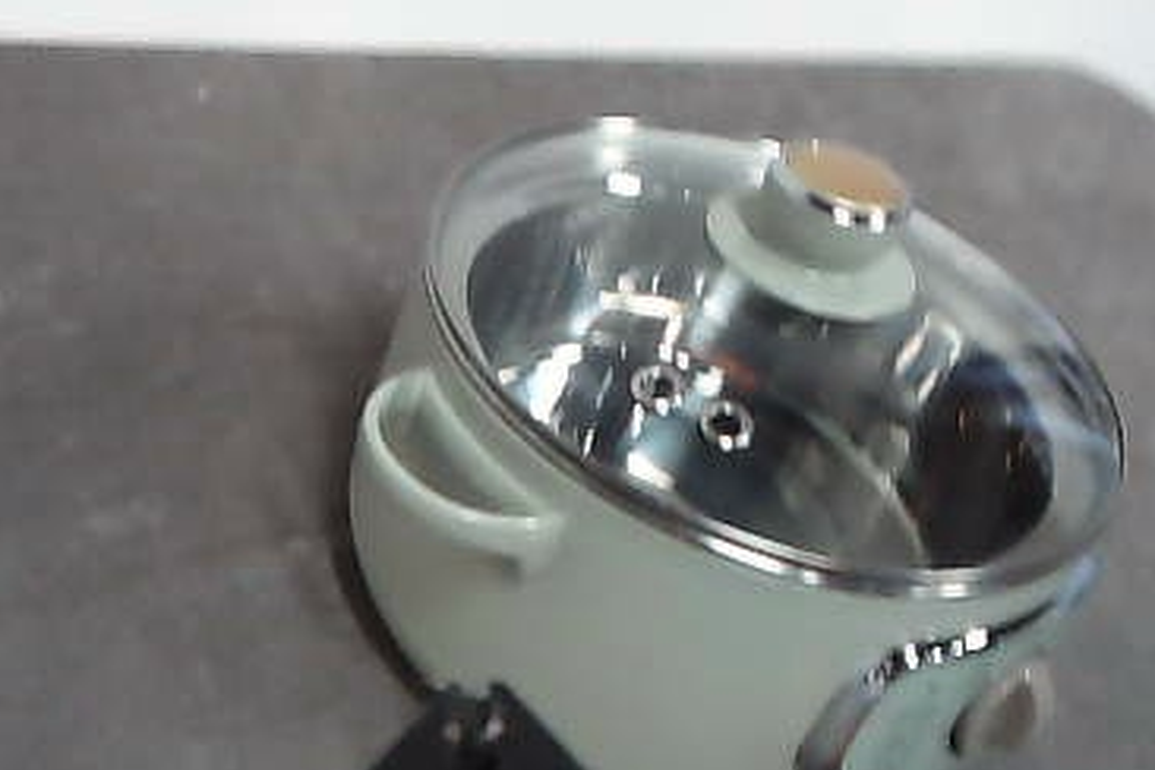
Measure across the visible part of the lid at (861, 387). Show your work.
Actual size: about 23.7 cm
Edges: (455, 184), (1107, 510)
Apparent size = sqrt((1107 - 455)^2 + (510 - 184)^2) = 729 px
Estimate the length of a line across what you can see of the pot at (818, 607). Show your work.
Actual size: about 22.3 cm
Edges: (387, 357), (1084, 590)
Apparent size = sqrt((1084 - 387)^2 + (590 - 357)^2) = 735 px
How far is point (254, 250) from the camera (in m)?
0.664
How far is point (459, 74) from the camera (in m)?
0.848
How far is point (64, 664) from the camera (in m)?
0.467
